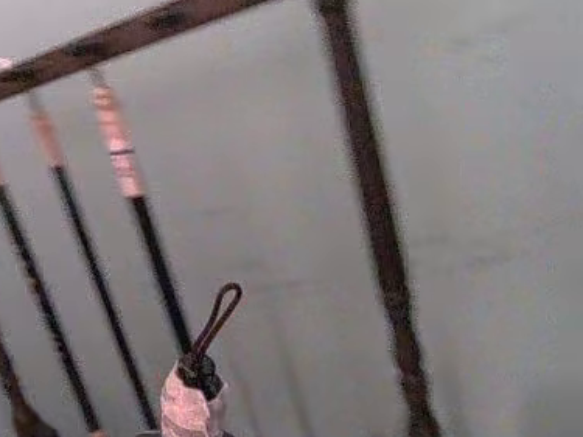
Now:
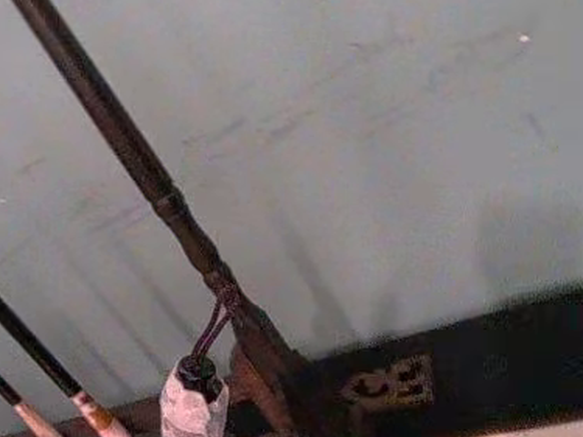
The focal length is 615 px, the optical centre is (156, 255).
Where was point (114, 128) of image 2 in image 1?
[379, 215]
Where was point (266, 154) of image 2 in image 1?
[458, 275]
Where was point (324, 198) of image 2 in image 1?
[500, 335]
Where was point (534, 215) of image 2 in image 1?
out of view
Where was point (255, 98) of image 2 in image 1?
[470, 221]
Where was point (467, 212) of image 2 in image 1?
out of view
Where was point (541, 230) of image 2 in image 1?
out of view
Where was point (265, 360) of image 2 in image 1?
out of view
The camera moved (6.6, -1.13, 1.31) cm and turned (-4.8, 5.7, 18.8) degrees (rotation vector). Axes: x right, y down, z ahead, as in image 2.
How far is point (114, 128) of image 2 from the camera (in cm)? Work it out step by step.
Same point in image 1: (379, 215)
Lens distortion: small
Without the rotation = (379, 215) rotated by (4.8, -5.7, -18.8) degrees = (283, 106)
Shift in x = 283 - 114 = 169 px
Pixels from centre = 283 - 156 = 127 px
Depth = (focal length * move right - pixels from centre * move ahead) / shift = (615 * 6.6 - 127 * 1.31) / 169 = (4059 - 166.37) / 169 = 3892.63 / 169 = 23.0 cm
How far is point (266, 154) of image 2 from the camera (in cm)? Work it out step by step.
Same point in image 1: (458, 275)
Lens distortion: small
Without the rotation = (458, 275) rotated by (4.8, -5.7, -18.8) degrees = (371, 139)
Shift in x = 371 - 266 = 105 px
Pixels from centre = 371 - 156 = 215 px
Depth = (focal length * move right - pixels from centre * move ahead) / shift = (615 * 6.6 - 215 * 1.31) / 105 = (4059 - 281.65) / 105 = 3777.35 / 105 = 36.0 cm
